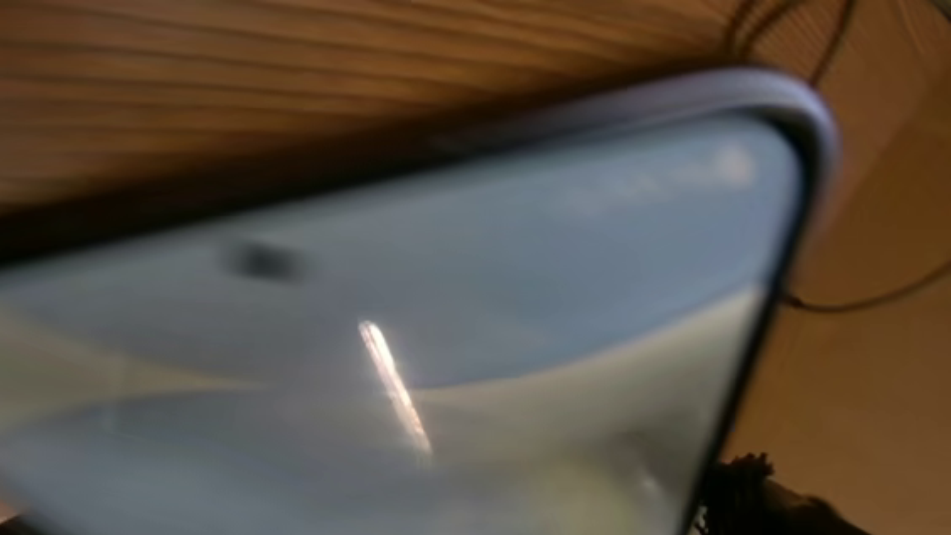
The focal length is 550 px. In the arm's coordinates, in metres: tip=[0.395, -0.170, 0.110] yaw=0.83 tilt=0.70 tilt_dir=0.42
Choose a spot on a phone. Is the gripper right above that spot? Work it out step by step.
Phone: pixel (365, 395)
Spot straight below the gripper: (174, 212)
Error right in the image ≈ 0.046 m
Error up in the image ≈ -0.093 m
Image right, in the arm's axes = (cos(yaw), sin(yaw)) = (cos(0.83), sin(0.83)) = (0.675, 0.738)
Image up, in the arm's axes = (-sin(yaw), cos(yaw)) = (-0.738, 0.675)
Move = error right · image right + error up · image up = 0.046 · (0.675, 0.738) + (-0.093) · (-0.738, 0.675) = (0.100, -0.029) m
Target = tip + move = (0.395, -0.170) + (0.100, -0.029) = (0.495, -0.199) m
Distance to move = √(0.100² + (-0.029)²) = 0.104 m
Lined up (within 0.02 m)? 0.104 ≥ 0.02, so no
